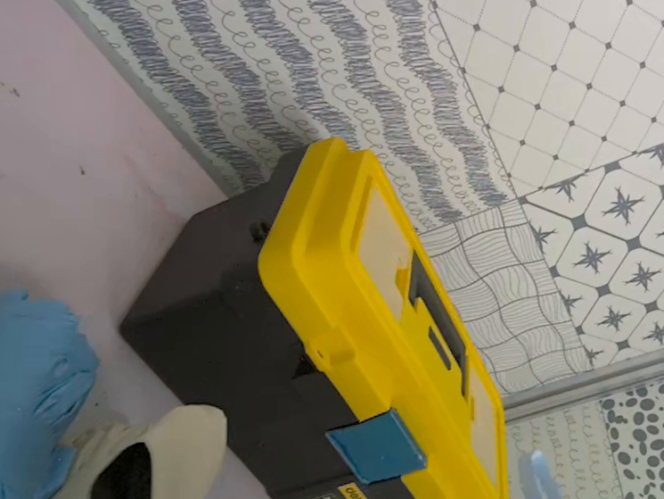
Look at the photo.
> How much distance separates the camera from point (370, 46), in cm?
56.0 cm
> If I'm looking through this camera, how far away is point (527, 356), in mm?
878 mm
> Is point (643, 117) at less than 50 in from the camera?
yep
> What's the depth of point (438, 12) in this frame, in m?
0.527 m
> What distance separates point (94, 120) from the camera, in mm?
528 mm
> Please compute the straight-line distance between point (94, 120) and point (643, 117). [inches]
20.0 in
